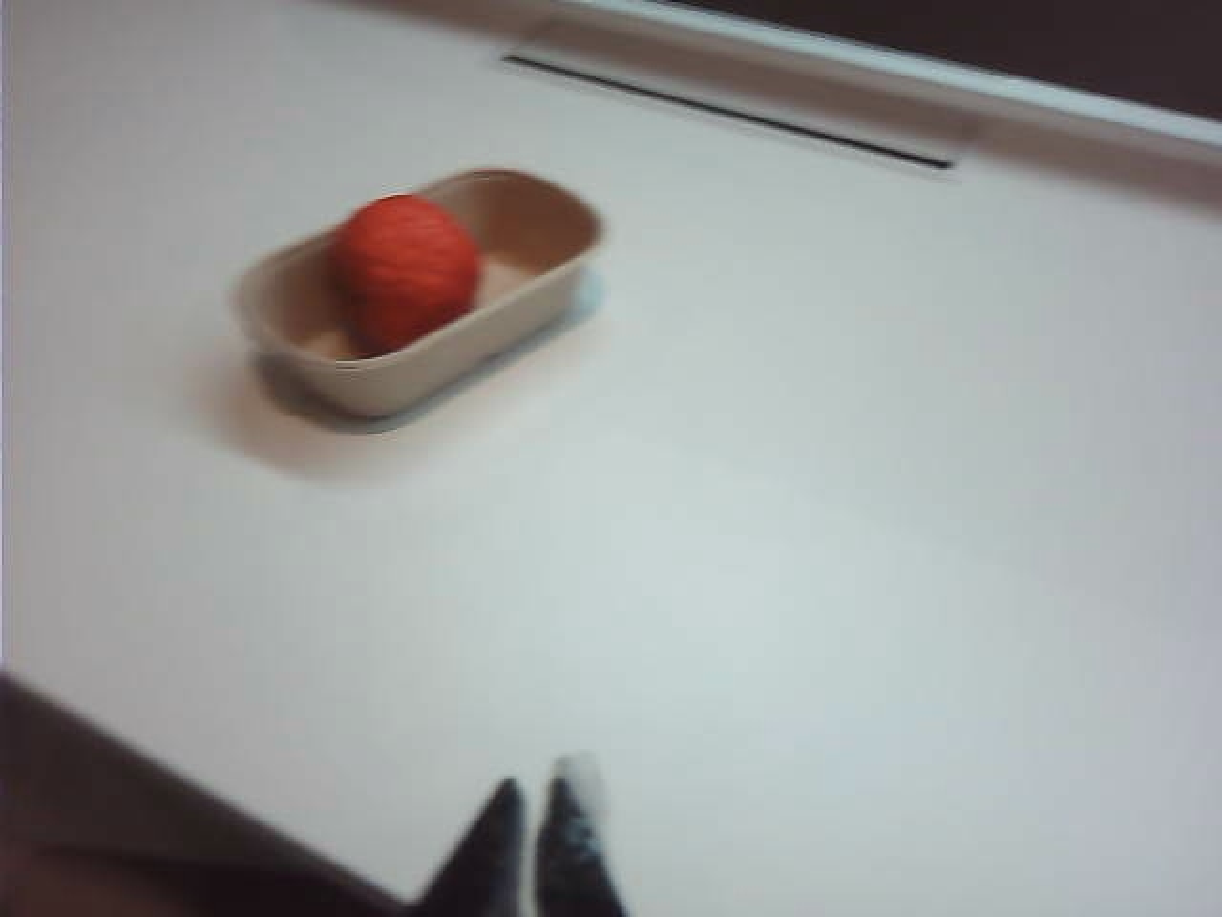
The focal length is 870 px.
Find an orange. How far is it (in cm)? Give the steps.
Position in the image: (403, 272)
Edge pixels: (341, 293), (476, 241)
Apparent size = sqrt((476 - 341)^2 + (293 - 241)^2) = 145 px
Actual size: about 7.1 cm
Distance from the camera = focal length * actual size / apparent size = 870 * 7.1 / 145 = 42.6 cm
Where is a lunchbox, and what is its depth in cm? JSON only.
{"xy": [424, 371], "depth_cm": 40.8}
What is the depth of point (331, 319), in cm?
46.6
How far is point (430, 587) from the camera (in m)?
0.36
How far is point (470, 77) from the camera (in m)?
0.70
